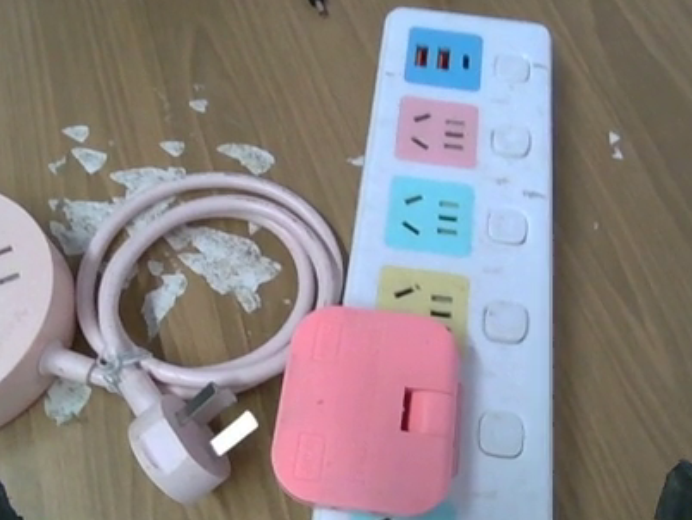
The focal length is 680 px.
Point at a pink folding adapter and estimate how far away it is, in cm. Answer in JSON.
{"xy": [369, 398], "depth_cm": 21.6}
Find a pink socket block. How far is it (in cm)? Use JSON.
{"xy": [438, 131], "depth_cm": 28.6}
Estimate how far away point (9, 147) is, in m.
0.312
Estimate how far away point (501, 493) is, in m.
0.222
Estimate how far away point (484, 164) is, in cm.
27.9
